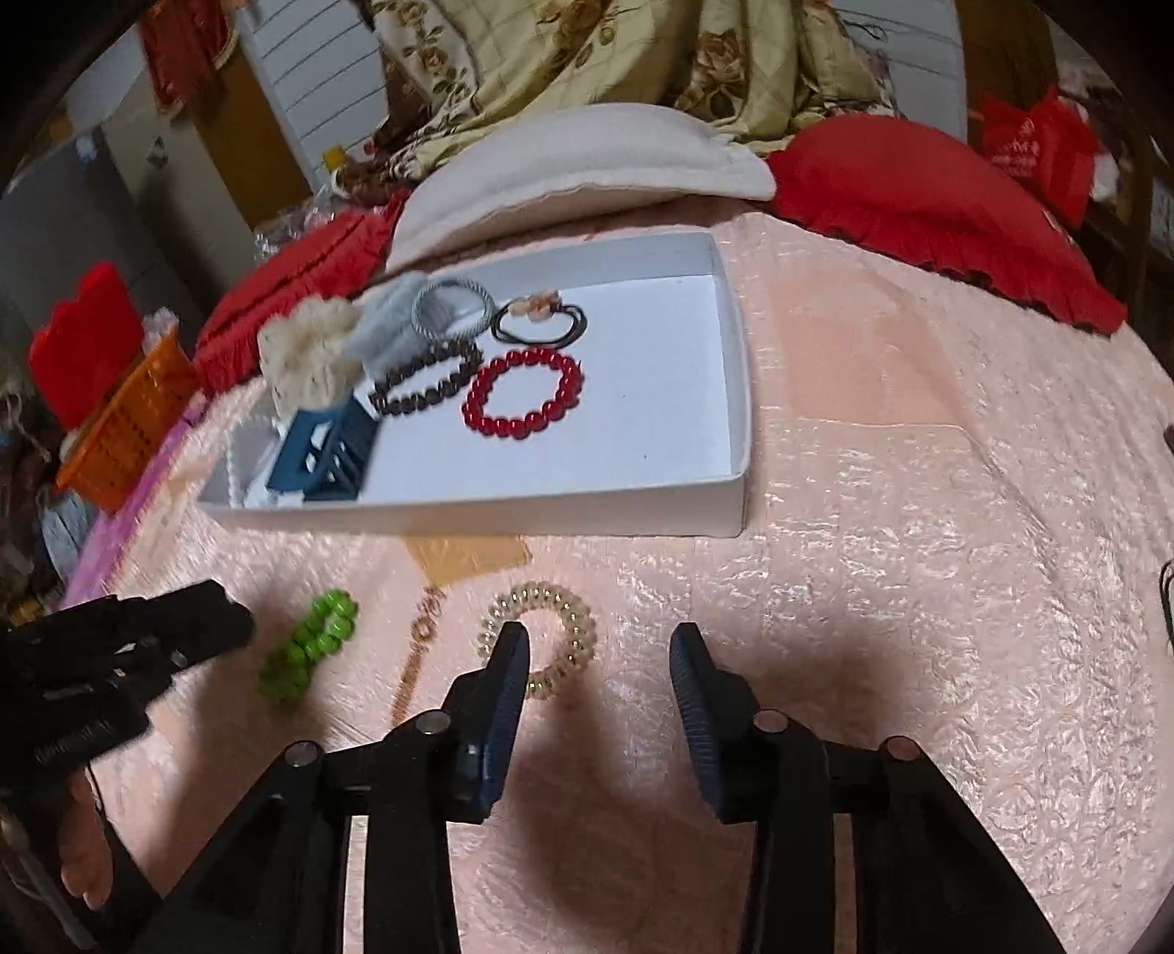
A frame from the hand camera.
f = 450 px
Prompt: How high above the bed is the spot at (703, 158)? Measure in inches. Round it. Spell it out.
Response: Two inches

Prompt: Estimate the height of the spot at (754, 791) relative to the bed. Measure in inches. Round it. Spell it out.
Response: Two inches

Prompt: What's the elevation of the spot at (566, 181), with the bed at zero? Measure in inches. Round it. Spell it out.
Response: Two inches

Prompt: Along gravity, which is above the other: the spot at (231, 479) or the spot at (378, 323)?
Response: The spot at (378, 323)

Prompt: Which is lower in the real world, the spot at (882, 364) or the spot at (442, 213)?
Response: The spot at (882, 364)

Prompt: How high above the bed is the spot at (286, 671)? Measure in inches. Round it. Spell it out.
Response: Zero inches

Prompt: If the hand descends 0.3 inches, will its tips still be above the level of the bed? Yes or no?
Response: Yes

